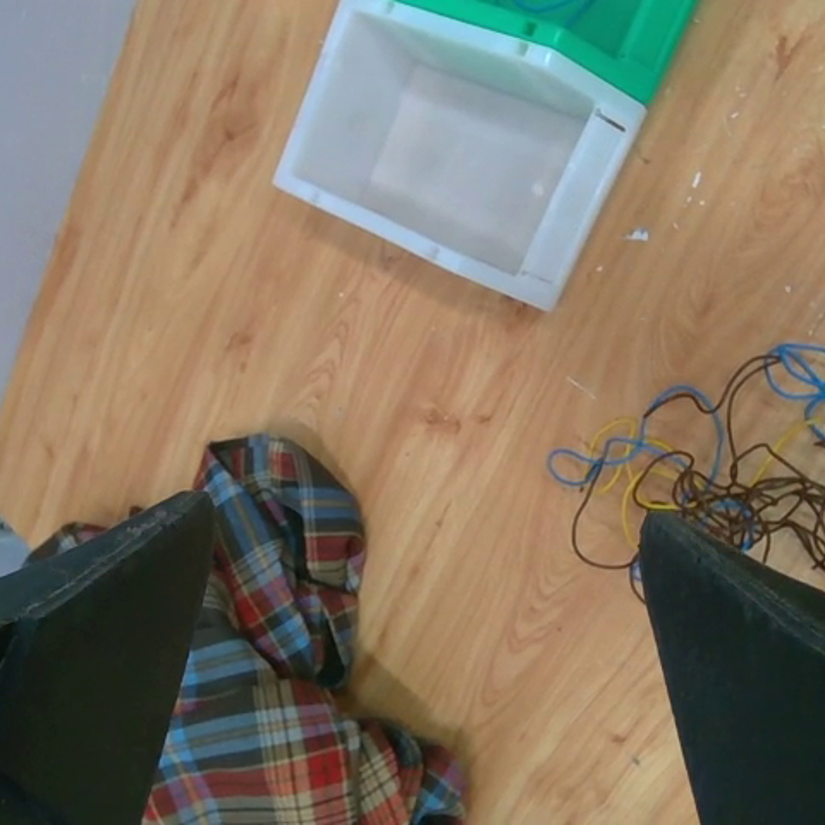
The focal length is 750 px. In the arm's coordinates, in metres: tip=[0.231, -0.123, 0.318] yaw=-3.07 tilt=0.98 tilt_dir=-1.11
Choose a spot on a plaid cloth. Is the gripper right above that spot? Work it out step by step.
Plaid cloth: at (270, 760)
Where the gripper would land: (692, 458)
Error right in the image: about -0.210 m
Error up in the image: about -0.178 m
Image right, in the arm's axes = (cos(yaw), sin(yaw)) = (cos(-3.07), sin(-3.07)) = (-0.997, -0.072)
Image up, in the arm's axes = (-sin(yaw), cos(yaw)) = (0.072, -0.997)
Move = error right * image right + error up * image up = -0.210 * (-0.997, -0.072) + (-0.178) * (0.072, -0.997) = (0.197, 0.193) m
Goal = tip + move = (0.231, -0.123) + (0.197, 0.193) = (0.428, 0.070) m
Distance to move = sqrt(0.197^2 + 0.193^2) = 0.276 m
Lined up (within 0.02 m)? 0.276 >= 0.02, so no
